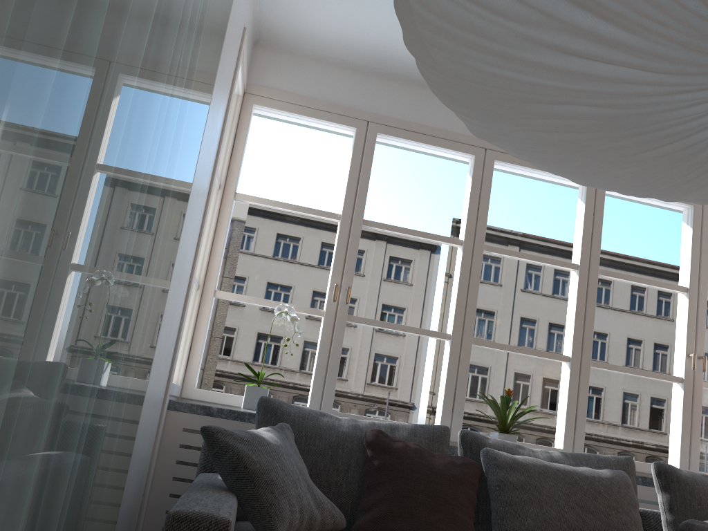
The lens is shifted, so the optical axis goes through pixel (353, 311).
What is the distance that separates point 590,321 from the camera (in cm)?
341

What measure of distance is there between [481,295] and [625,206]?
96.4ft

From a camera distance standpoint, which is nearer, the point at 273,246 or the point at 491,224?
the point at 491,224

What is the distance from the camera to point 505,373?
52145mm

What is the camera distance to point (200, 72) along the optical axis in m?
1.94

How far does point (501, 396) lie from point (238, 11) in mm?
2064

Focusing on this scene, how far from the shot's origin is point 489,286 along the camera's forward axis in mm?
53952

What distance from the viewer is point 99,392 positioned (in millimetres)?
1429

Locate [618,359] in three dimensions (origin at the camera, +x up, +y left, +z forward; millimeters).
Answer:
(-3876, -21183, 48974)

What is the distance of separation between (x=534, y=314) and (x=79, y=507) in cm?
5327

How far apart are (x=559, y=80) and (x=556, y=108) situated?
0.10 meters

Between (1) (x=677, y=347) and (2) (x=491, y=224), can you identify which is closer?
(2) (x=491, y=224)

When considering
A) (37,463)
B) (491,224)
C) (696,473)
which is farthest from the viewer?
(491,224)

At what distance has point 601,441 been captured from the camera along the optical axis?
48.0 m

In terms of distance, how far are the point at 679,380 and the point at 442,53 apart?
2.97m

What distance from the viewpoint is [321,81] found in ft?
11.1

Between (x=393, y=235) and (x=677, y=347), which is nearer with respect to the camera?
(x=677, y=347)

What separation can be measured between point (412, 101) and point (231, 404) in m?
1.94

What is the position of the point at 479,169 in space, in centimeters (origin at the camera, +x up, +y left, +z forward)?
(80, -71, 344)

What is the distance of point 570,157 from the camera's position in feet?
4.47

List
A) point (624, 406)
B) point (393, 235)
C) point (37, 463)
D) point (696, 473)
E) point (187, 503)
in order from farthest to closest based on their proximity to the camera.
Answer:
point (393, 235) → point (624, 406) → point (696, 473) → point (187, 503) → point (37, 463)

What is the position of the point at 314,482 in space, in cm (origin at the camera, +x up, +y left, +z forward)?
(-64, 15, 229)

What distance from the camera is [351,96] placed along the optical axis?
3394mm
